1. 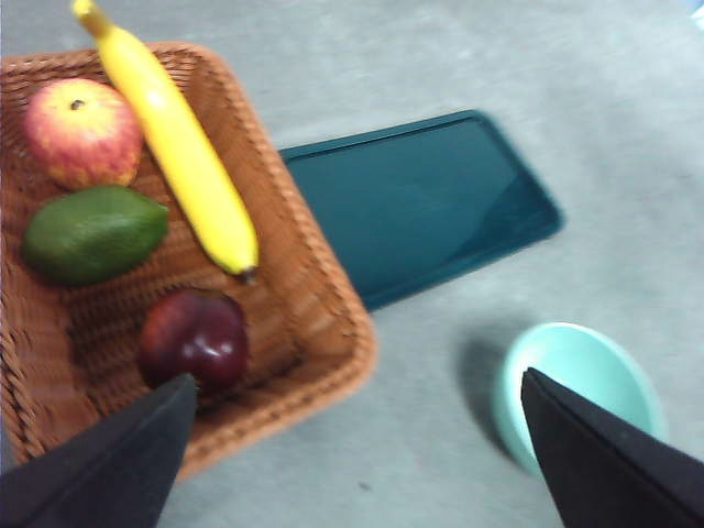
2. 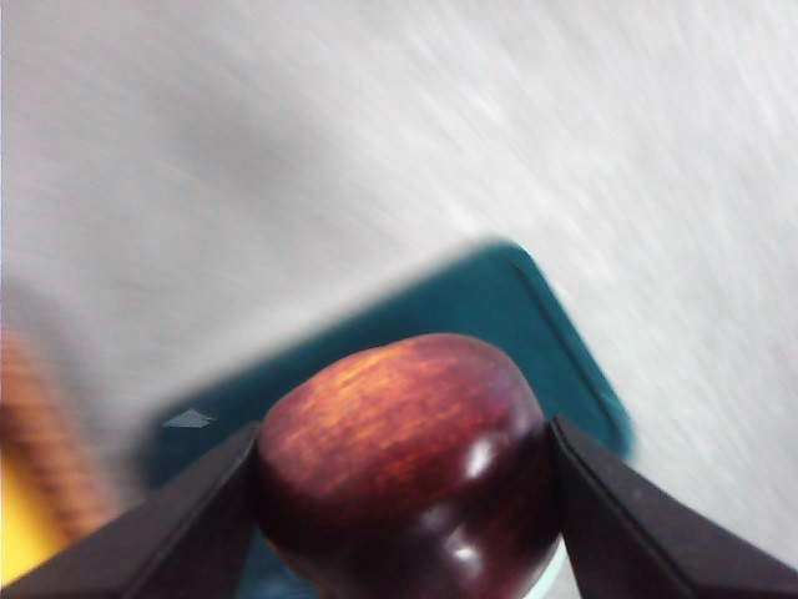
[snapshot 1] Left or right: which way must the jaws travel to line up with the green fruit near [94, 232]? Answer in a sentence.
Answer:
I'd say left.
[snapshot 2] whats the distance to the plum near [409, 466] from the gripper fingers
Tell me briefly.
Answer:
My estimate: 3.2 centimeters.
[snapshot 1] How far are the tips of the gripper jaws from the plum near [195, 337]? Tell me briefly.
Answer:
Looks like 18.8 centimeters.
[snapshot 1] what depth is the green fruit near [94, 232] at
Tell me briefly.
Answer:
Looks like 30.1 centimeters.
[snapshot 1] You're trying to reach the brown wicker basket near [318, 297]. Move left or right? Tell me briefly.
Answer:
Going by the photo, left.
